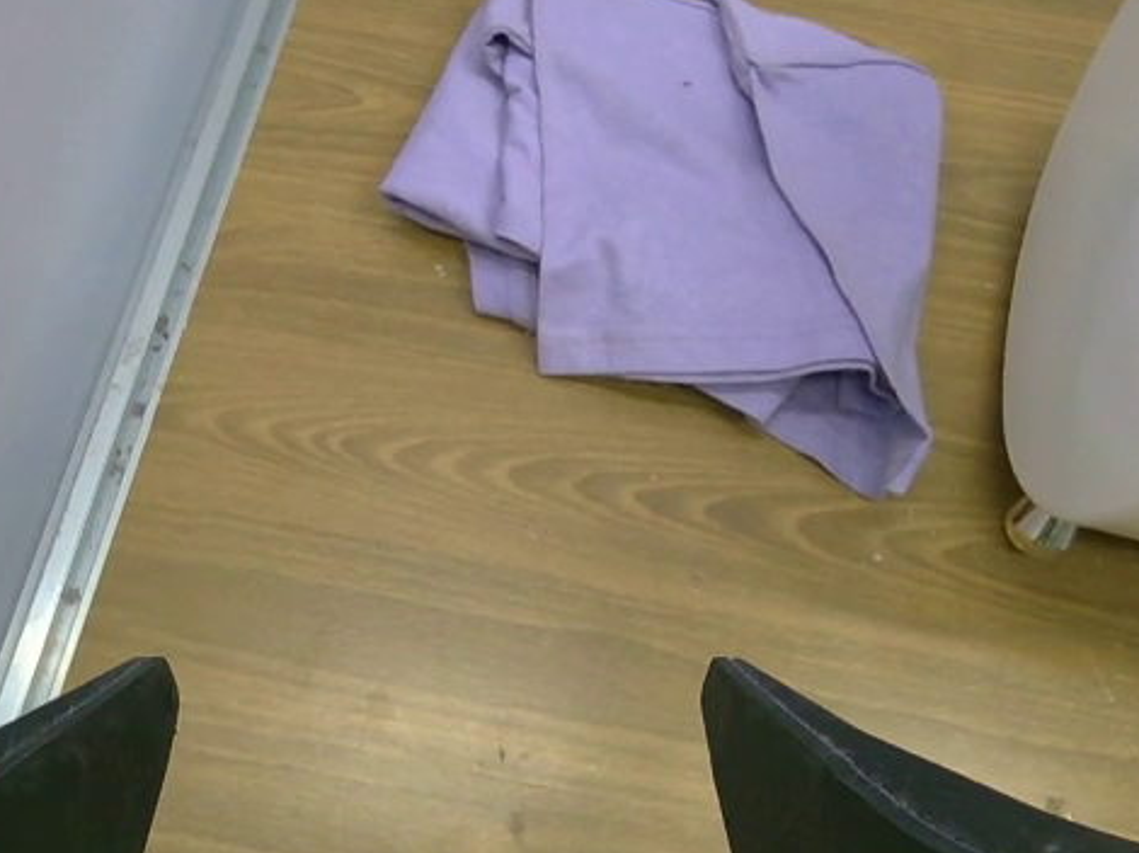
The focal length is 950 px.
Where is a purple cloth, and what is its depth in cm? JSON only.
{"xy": [689, 185], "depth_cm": 36.8}
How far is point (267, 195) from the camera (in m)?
0.41
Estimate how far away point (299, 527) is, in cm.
36.4
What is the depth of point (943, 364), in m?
0.39
